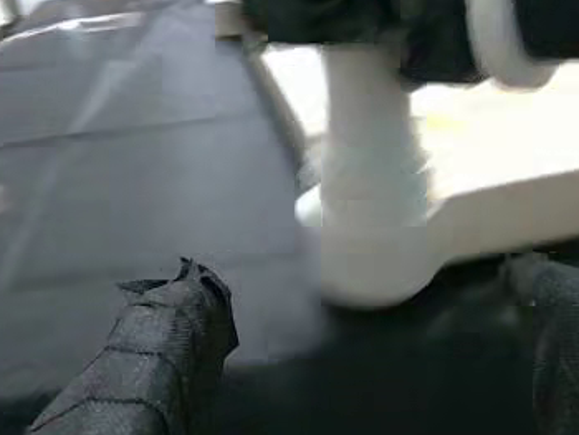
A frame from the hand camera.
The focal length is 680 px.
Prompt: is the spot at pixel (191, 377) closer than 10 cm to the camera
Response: yes

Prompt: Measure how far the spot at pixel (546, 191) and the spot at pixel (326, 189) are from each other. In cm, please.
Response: 9.0 cm

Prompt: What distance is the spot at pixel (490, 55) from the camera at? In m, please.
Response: 0.193 m

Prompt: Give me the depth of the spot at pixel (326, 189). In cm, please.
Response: 25.5 cm

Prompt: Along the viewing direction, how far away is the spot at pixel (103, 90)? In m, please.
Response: 0.558 m

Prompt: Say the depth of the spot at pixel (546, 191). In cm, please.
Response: 26.6 cm

